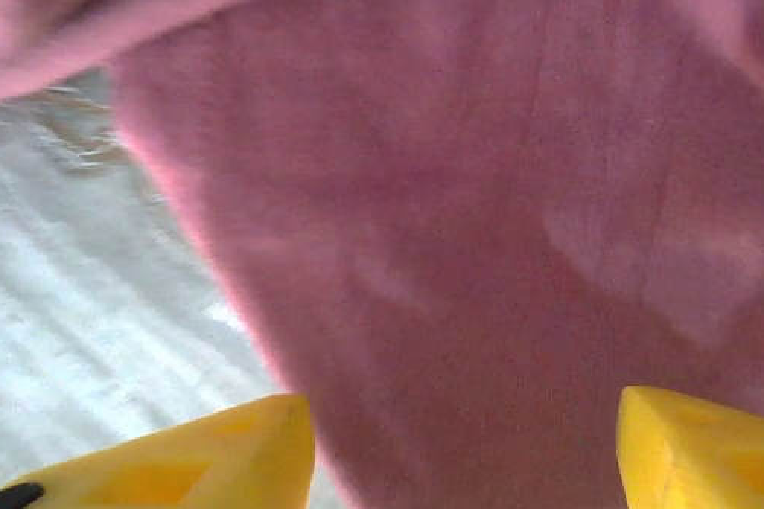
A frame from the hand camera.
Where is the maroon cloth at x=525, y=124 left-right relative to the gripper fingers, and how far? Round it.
For the maroon cloth: 1 centimetre to the right.
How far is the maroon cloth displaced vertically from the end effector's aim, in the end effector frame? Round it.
Around 4 centimetres up, I think.
